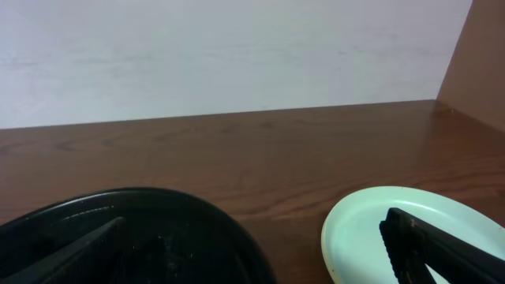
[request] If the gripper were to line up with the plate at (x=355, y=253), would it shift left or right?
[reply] right
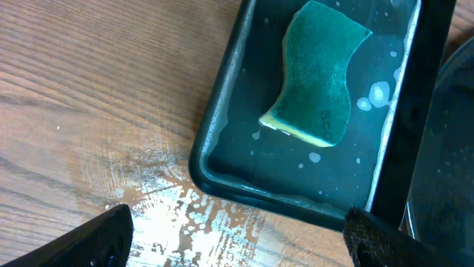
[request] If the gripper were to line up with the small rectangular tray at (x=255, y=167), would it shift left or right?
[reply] right
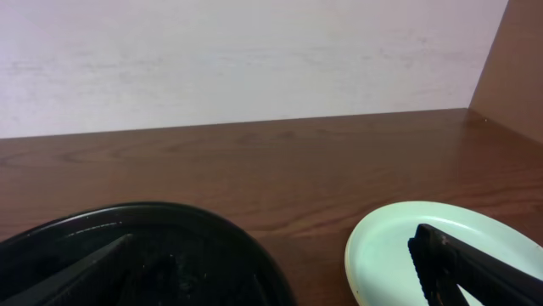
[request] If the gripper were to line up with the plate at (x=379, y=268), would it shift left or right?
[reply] right
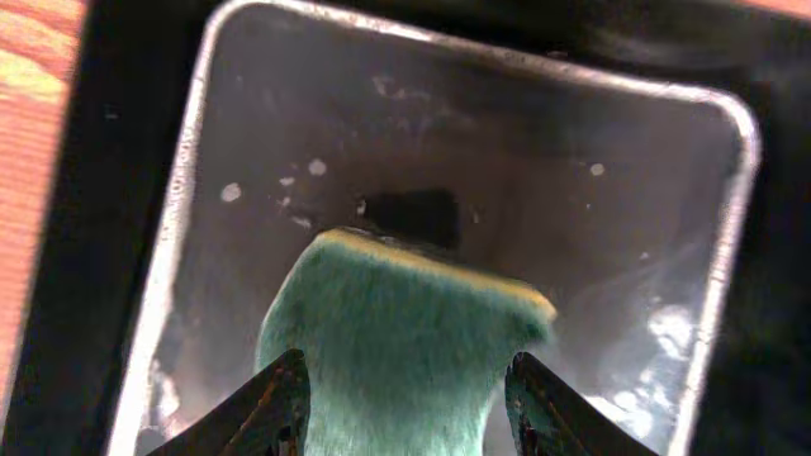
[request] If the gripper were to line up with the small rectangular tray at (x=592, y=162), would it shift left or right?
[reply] right
